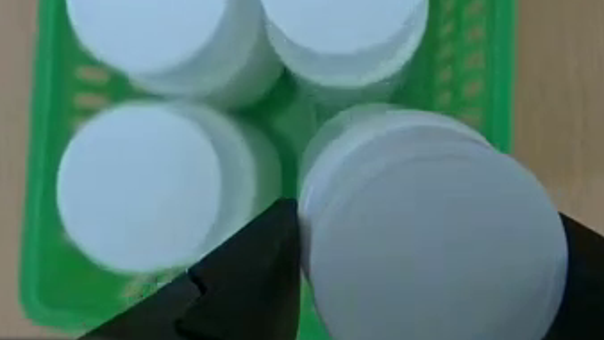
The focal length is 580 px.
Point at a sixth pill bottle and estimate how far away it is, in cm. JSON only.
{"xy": [433, 242], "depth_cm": 7.7}
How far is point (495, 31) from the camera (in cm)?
13.7
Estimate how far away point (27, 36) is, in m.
0.199
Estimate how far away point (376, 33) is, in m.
0.119
